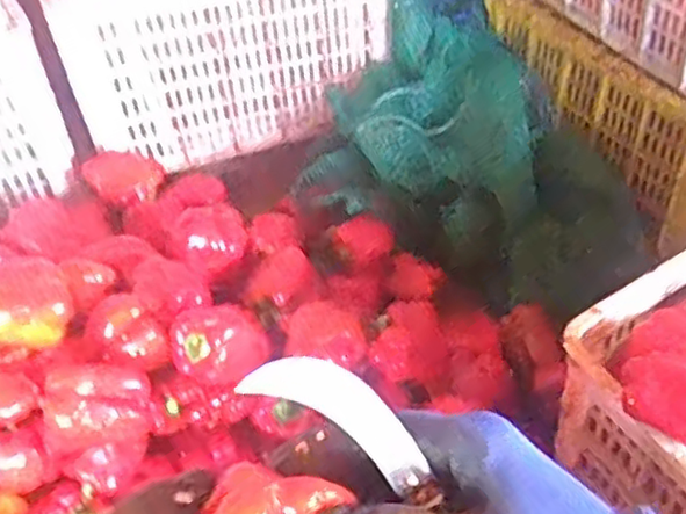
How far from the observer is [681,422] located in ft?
2.020

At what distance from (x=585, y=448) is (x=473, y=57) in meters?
0.665

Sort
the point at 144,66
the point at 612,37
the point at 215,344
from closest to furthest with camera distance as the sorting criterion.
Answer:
the point at 215,344, the point at 612,37, the point at 144,66

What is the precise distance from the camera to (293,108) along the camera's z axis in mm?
1394

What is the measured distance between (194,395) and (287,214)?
0.455 metres

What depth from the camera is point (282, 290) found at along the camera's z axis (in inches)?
38.57

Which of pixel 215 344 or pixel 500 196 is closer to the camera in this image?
pixel 215 344

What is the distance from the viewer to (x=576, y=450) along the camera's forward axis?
813 mm

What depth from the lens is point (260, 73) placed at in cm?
135.5

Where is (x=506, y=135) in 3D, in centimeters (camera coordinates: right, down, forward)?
(24.6, -18.0, 116.2)

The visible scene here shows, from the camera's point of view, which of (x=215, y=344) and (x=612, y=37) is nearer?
(x=215, y=344)

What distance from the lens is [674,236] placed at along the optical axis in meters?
1.145

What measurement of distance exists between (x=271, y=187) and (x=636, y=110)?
0.641 meters

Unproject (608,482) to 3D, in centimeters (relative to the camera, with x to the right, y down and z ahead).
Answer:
(27.8, 23.5, 76.8)

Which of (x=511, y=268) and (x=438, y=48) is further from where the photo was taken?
(x=438, y=48)

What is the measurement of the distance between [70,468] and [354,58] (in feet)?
2.680

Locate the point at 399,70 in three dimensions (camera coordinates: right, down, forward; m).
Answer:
(0.100, -0.310, 1.342)

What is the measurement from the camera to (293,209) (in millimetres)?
1273

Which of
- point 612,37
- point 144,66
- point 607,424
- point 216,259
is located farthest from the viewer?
point 144,66

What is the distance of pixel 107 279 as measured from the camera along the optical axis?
965 mm

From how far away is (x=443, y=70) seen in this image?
1.295 m

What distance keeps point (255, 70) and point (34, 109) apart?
1.133ft

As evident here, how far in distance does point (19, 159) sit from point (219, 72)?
0.335 meters
